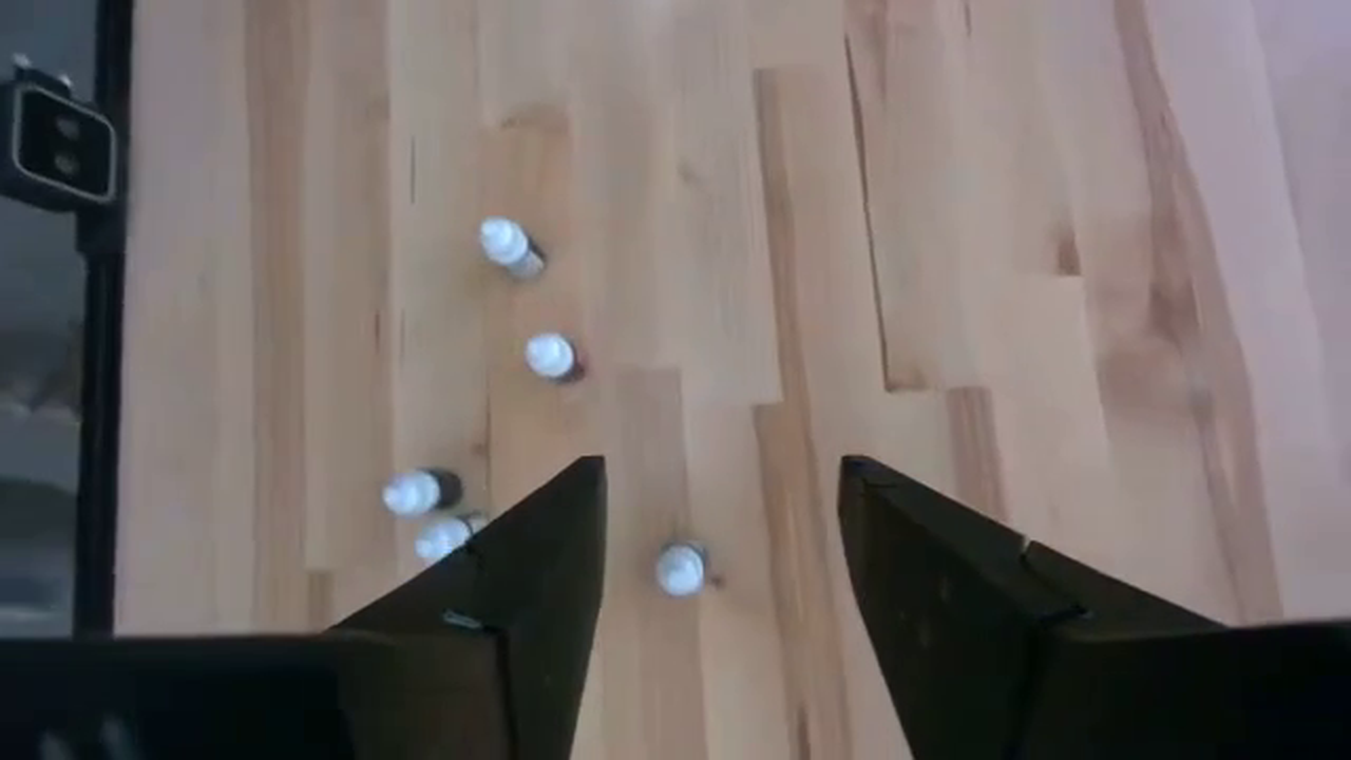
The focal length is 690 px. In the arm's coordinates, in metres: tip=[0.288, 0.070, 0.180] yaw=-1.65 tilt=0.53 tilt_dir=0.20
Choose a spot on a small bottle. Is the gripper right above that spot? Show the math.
Small bottle: pixel (503, 241)
Where the gripper would land: (766, 486)
Gap right in the picture ≈ -0.103 m
Gap up in the picture ≈ 0.098 m
Picture right, in the arm's axes = (cos(yaw), sin(yaw)) = (cos(-1.65), sin(-1.65)) = (-0.079, -0.997)
Picture up, in the arm's axes = (-sin(yaw), cos(yaw)) = (0.997, -0.079)
Move = gap right · picture right + gap up · picture up = -0.103 · (-0.079, -0.997) + 0.098 · (0.997, -0.079) = (0.106, 0.095) m
Target = tip + move = (0.288, 0.070) + (0.106, 0.095) = (0.394, 0.165) m
Distance to move = √(0.106² + 0.095²) = 0.142 m
Lined up (within 0.02 m)? 0.142 ≥ 0.02, so no
